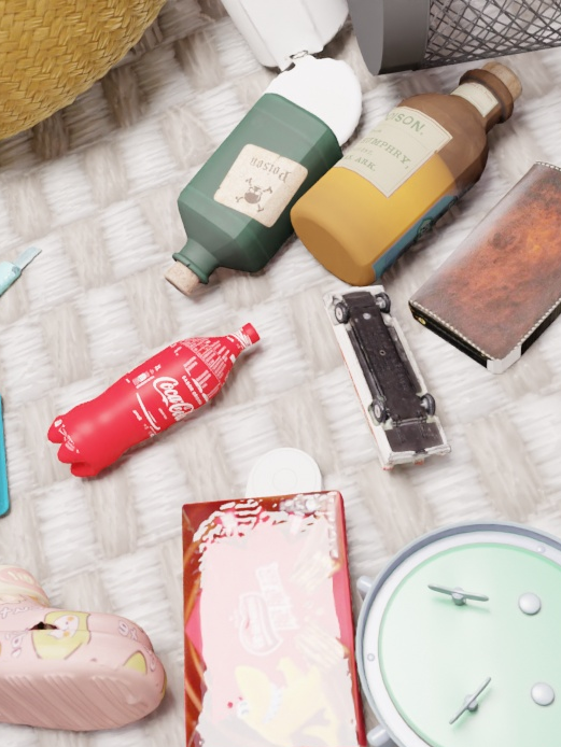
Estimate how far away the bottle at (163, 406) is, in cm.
60.1
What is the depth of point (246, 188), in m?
0.59
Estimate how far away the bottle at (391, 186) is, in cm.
60.0
